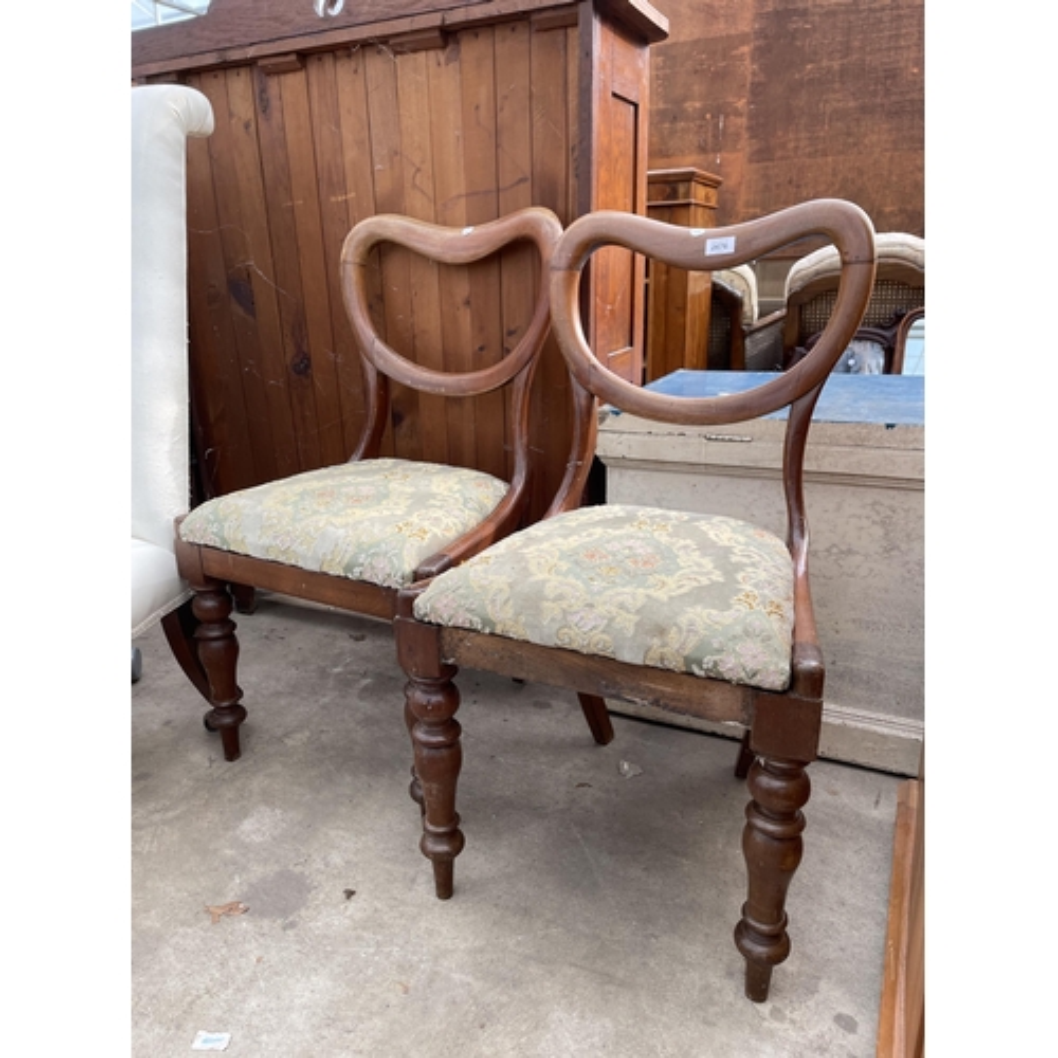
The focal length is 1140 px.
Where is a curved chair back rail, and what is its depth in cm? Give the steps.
Location: (703, 259)
Opposite edges: (555, 322), (872, 276)
Span in the image = sqrt((872 - 555)**2 + (322 - 276)**2) = 320 px
Physical span ~ 43.1 cm
Distance from the camera = focal length * physical span / span in the image = 1140 * 43.1 / 320 = 153.5 cm
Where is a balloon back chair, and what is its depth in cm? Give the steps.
Location: (654, 582)
Opposite edges: (451, 894), (731, 227)
Span in the image = sqrt((731 - 451)**2 + (894 - 227)**2) = 723 px
Physical span ~ 86.1 cm
Distance from the camera = focal length * physical span / span in the image = 1140 * 86.1 / 723 = 135.8 cm
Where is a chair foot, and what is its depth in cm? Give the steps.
Location: (769, 866)
Opposite edges: (756, 1001), (779, 760)
Span in the image = sqrt((779 - 756)**2 + (1001 - 760)**2) = 242 px
Physical span ~ 27.4 cm
Distance from the camera = focal length * physical span / span in the image = 1140 * 27.4 / 242 = 129.1 cm
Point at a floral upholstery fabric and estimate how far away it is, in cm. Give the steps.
Location: (635, 591)
Opposite edges: (436, 578), (792, 604)
Span in the image = sqrt((792 - 436)**2 + (604 - 578)**2) = 357 px
Physical span ~ 42.1 cm
Distance from the camera = focal length * physical span / span in the image = 1140 * 42.1 / 357 = 134.4 cm
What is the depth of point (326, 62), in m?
2.010
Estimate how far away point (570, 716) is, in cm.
201.8
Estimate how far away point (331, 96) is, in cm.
202.9
